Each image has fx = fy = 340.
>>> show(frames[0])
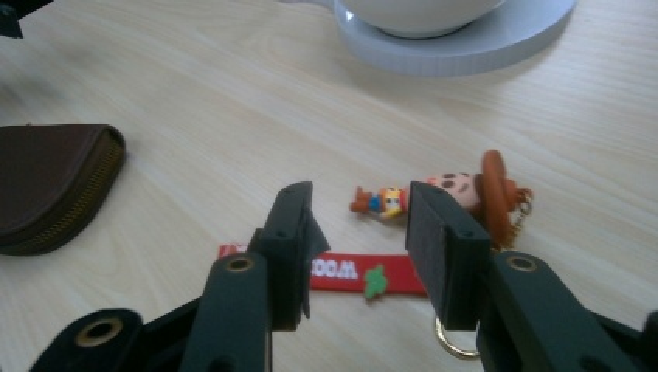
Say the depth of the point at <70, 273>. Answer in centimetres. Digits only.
18.8

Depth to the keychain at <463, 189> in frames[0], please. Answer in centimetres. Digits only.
13.9

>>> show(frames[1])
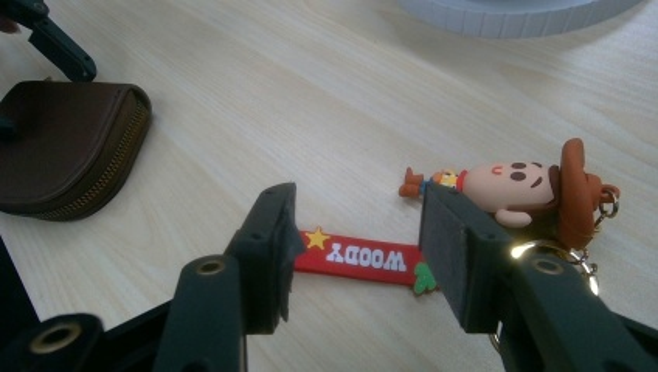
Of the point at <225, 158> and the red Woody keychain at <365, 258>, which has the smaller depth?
red Woody keychain at <365, 258>

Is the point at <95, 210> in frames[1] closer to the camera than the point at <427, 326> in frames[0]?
No.

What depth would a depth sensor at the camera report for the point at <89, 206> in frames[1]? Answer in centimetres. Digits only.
18.7

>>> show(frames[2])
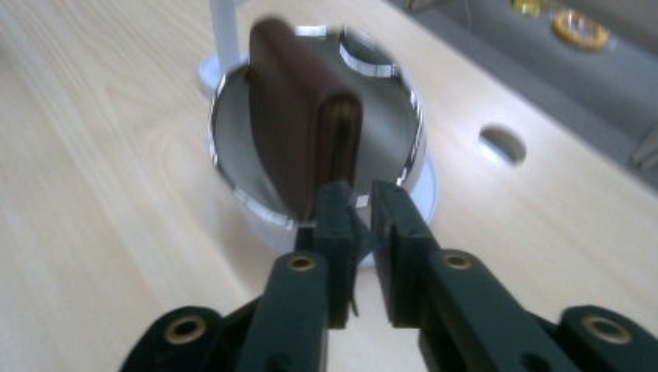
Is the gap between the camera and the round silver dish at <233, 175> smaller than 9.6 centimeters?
No.

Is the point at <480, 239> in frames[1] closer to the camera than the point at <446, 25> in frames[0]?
Yes.

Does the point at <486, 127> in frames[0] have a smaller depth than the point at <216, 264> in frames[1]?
No.

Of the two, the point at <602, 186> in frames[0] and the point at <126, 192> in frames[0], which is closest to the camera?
point at <602, 186> in frames[0]

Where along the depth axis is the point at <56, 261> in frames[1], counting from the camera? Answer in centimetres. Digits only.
18.4

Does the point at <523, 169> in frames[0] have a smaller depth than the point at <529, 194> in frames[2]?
Yes.

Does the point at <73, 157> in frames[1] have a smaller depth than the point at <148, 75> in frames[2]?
Yes.

